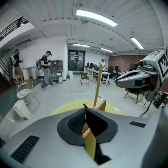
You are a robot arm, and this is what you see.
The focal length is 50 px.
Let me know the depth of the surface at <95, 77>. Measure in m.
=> 4.31 m.
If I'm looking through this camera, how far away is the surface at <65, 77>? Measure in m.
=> 3.11 m.
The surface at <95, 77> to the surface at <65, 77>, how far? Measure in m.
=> 2.56 m.
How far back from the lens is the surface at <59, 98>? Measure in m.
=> 1.53 m.
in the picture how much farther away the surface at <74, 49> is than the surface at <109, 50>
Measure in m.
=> 0.90 m.
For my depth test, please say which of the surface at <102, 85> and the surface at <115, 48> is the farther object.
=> The surface at <115, 48>.
